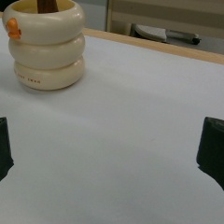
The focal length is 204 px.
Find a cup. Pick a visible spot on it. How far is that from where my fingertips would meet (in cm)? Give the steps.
Where the fingertips would meet: at (101, 123), depth ≈ 11.2 cm
Cup: at (48, 44), depth ≈ 23.6 cm
Forward = object depth − fingertip depth = 23.6 − 11.2 = 12.4 cm
Right of the fingertips ≈ -5.2 cm
Down from the fingertips ≈ -8.5 cm
Distance = √(forward² + right² + down²) = √(12.4² + (-5.2)² + (-8.5)²) = 15.9 cm
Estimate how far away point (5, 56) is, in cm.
36.2
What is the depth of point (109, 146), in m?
0.211
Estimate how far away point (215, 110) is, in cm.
25.4
